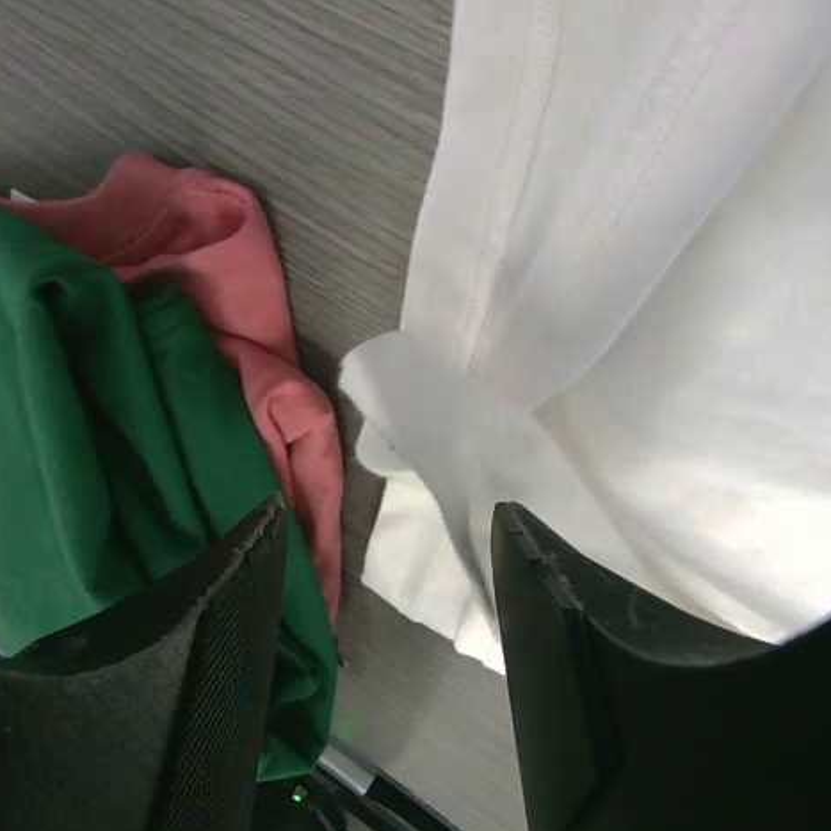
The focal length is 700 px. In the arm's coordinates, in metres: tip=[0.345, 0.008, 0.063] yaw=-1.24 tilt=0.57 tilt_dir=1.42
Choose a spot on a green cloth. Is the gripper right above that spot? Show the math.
Green cloth: at (47, 424)
Spot straight below the gripper: (441, 460)
Offset right in the image ≈ -0.089 m
Offset up in the image ≈ 0.003 m
Image right, in the arm's axes = (cos(yaw), sin(yaw)) = (cos(-1.24), sin(-1.24)) = (0.325, -0.946)
Image up, in the arm's axes = (-sin(yaw), cos(yaw)) = (0.946, 0.325)
Move = offset right × image right + offset up × image up = -0.089 × (0.325, -0.946) + 0.003 × (0.946, 0.325) = (-0.026, 0.085) m
Target = tip + move = (0.345, 0.008) + (-0.026, 0.085) = (0.319, 0.093) m
Distance to move = √((-0.026)² + 0.085²) = 0.089 m
Lined up (within 0.02 m)? 0.089 ≥ 0.02, so no
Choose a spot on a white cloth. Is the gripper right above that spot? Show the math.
White cloth: at (687, 337)
Spot straight below the gripper: (441, 460)
Offset right in the image ≈ 0.043 m
Offset up in the image ≈ 0.031 m
Image right, in the arm's axes = (cos(yaw), sin(yaw)) = (cos(-1.24), sin(-1.24)) = (0.325, -0.946)
Image up, in the arm's axes = (-sin(yaw), cos(yaw)) = (0.946, 0.325)
Move = offset right × image right + offset up × image up = 0.043 × (0.325, -0.946) + 0.031 × (0.946, 0.325) = (0.043, -0.031) m
Target = tip + move = (0.345, 0.008) + (0.043, -0.031) = (0.388, -0.023) m
Distance to move = √(0.043² + (-0.031)²) = 0.053 m
Lined up (within 0.02 m)? 0.053 ≥ 0.02, so no
